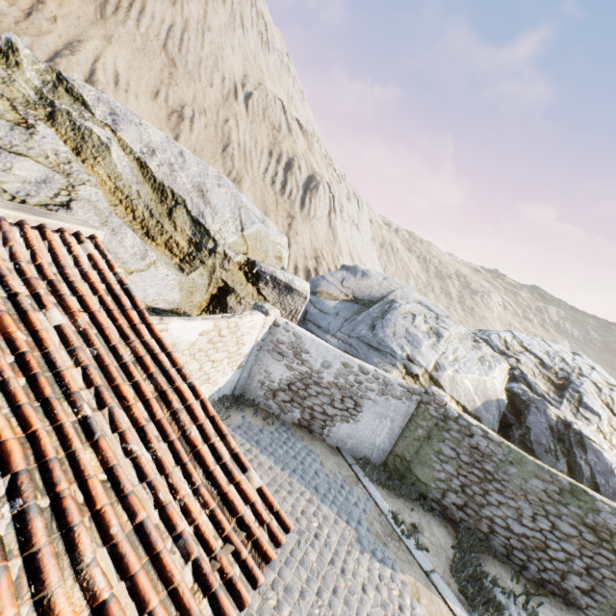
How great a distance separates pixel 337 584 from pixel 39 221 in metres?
7.65

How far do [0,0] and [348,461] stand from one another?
126ft

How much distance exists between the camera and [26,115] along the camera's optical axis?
324 inches

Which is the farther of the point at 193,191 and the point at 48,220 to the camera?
the point at 193,191

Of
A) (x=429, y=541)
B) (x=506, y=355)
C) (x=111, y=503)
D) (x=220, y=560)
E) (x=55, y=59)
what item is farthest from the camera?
(x=55, y=59)

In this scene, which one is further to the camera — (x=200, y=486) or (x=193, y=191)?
(x=193, y=191)

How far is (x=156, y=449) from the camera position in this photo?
2.57 metres

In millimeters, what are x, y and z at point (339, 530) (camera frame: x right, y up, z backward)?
(724, -5160, -7133)

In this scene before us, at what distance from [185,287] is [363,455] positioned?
782 cm

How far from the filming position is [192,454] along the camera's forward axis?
9.18ft

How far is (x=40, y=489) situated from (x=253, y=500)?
162 cm

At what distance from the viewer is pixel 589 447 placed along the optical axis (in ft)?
33.8

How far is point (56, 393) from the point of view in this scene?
2.35 meters

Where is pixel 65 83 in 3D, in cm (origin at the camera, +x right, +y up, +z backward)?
(-770, 715, -980)

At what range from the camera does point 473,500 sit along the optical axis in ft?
29.4

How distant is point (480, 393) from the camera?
11.6 m

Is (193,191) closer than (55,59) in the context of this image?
Yes

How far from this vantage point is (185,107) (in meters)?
31.2

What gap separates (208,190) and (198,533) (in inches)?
448

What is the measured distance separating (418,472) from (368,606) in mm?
4394

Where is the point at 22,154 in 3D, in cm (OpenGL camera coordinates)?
(-698, 375, -753)

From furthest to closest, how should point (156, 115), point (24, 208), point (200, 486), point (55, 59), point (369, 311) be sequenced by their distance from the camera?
point (156, 115), point (55, 59), point (369, 311), point (24, 208), point (200, 486)

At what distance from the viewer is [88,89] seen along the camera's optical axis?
33.2ft
